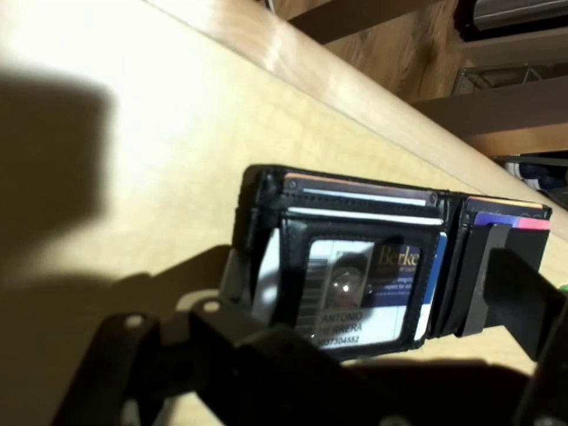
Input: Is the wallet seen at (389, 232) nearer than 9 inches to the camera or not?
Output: Yes.
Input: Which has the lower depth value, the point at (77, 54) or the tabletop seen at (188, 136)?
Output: That's the point at (77, 54).
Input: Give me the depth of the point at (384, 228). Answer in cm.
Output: About 17.6 centimeters from the camera.
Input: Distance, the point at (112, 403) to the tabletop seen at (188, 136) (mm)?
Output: 90 millimeters or so.
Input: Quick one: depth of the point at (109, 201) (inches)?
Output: It's 5.4 inches away.
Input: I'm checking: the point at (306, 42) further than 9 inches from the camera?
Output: No.
